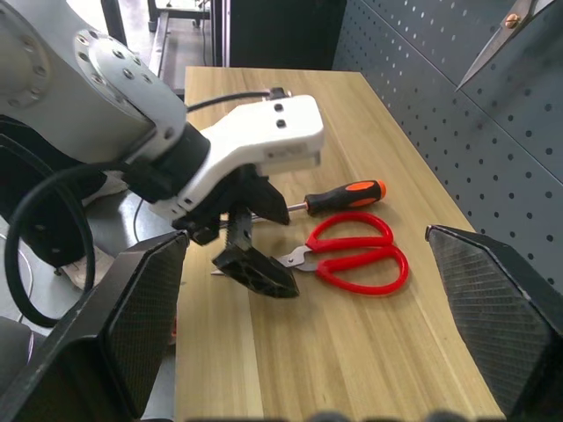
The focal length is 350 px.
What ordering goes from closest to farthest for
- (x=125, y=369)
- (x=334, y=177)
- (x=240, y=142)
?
(x=125, y=369) → (x=240, y=142) → (x=334, y=177)

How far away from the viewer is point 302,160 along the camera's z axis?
208mm

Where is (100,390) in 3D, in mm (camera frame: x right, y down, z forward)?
(-33, 33, 63)

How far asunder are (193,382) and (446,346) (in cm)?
18.2

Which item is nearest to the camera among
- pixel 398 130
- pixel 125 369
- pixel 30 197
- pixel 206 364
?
pixel 125 369

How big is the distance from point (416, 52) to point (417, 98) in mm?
55

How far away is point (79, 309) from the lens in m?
0.065

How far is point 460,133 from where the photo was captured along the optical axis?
354mm

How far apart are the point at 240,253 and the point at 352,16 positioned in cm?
54.9

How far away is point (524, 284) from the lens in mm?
67

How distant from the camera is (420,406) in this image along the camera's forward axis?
225 mm

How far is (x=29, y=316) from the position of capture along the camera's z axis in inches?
6.64

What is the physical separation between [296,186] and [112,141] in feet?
0.690

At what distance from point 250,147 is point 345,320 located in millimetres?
150

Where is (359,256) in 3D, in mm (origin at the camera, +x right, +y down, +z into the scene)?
(70, 38, 295)

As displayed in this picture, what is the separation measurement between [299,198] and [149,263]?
0.919 ft

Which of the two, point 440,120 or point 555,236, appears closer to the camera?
point 555,236

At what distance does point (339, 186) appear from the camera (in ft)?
1.114

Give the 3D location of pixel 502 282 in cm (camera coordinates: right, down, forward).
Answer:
(4.6, 1.5, 7.1)

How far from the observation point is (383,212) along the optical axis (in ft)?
1.141

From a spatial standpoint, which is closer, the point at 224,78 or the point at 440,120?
the point at 440,120

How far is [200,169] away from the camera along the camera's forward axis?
0.671 feet

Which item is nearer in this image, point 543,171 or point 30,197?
point 30,197
